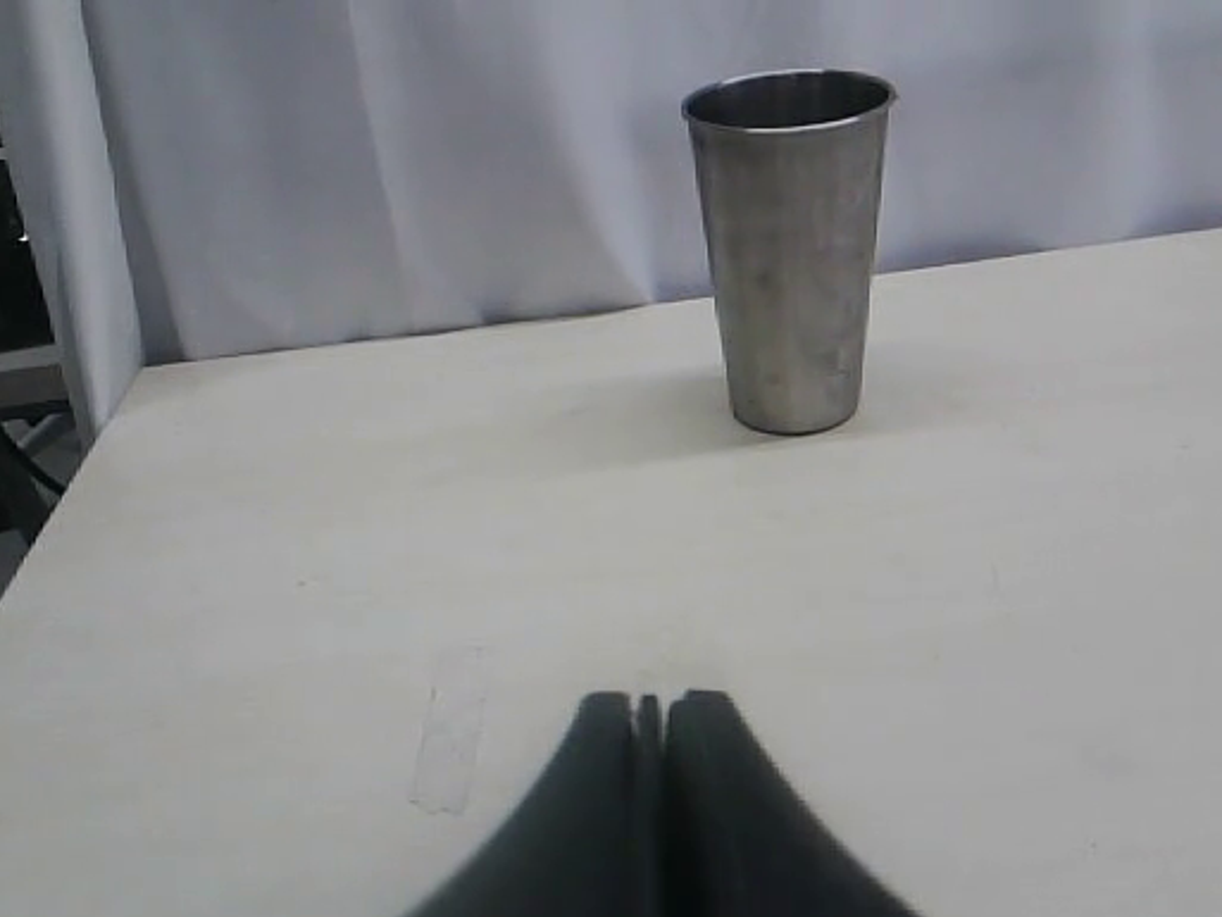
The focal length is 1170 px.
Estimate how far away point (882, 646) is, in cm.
41.4
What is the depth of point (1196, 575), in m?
0.430
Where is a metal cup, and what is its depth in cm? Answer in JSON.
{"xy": [784, 141], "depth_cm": 46.7}
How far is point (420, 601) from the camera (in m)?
0.468
